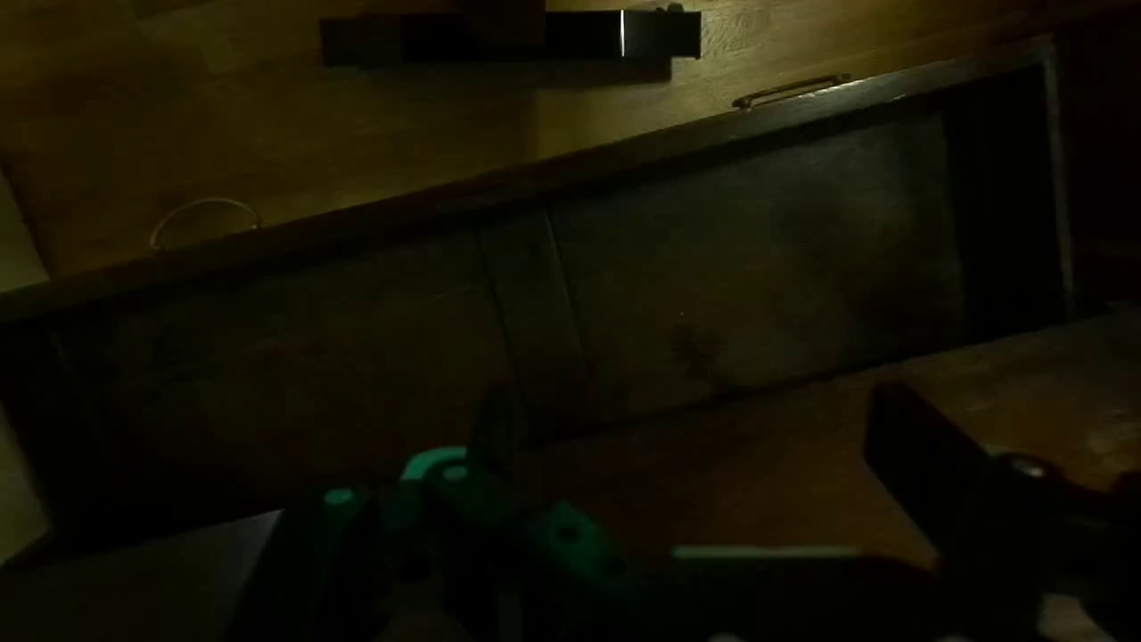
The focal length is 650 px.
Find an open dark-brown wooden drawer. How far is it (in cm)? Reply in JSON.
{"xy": [758, 245], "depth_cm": 61.7}
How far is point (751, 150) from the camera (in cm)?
58.7
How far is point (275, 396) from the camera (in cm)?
61.7
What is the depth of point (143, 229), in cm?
125.0
